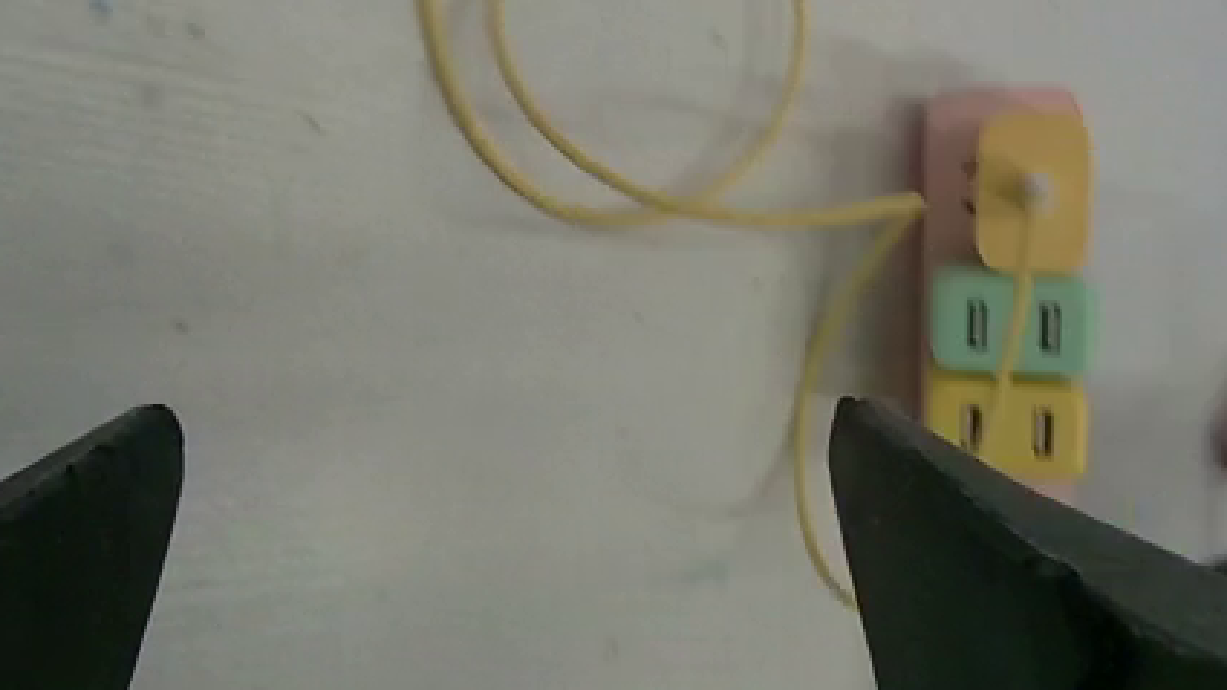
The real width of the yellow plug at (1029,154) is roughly 3 cm.
